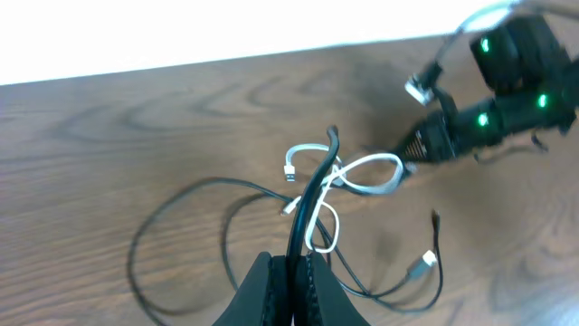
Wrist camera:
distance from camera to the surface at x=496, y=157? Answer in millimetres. 606 mm
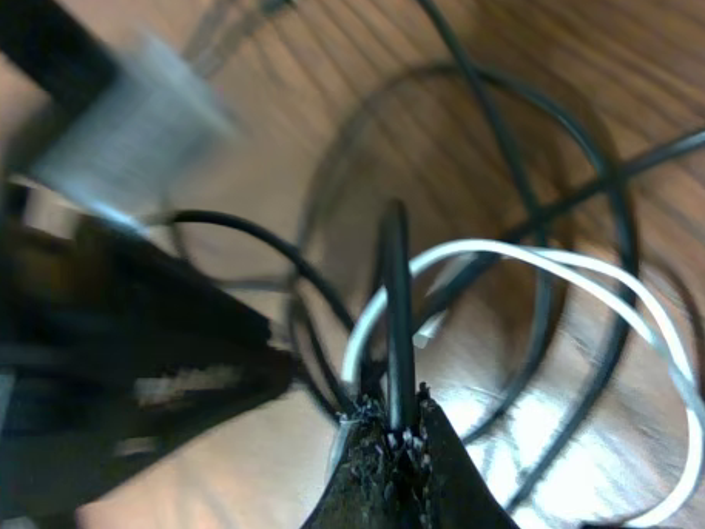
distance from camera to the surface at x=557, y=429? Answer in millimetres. 153 mm
